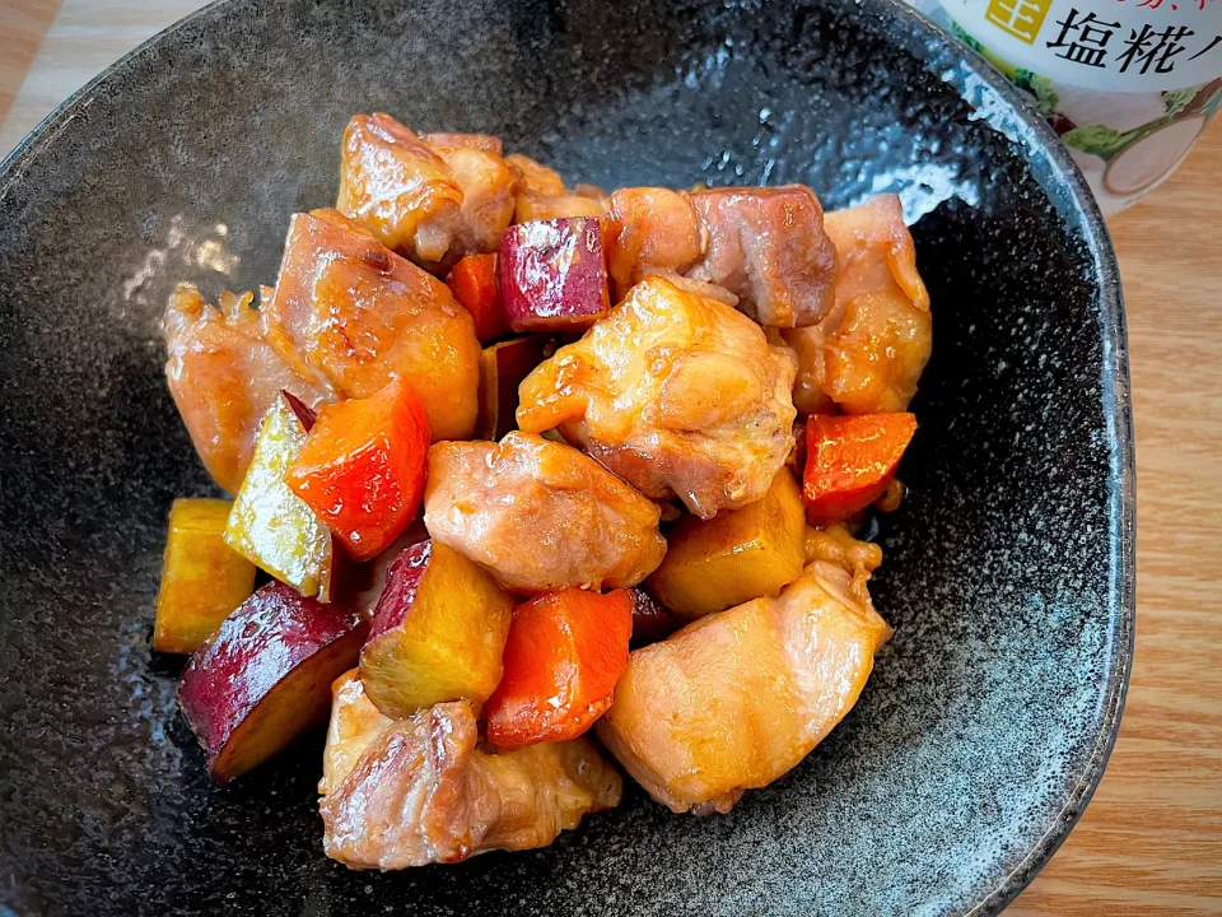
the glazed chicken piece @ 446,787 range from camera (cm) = 24.1
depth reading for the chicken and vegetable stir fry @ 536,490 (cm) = 24.6
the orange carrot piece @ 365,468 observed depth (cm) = 25.1
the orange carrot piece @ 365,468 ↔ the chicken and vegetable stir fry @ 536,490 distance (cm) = 3.0
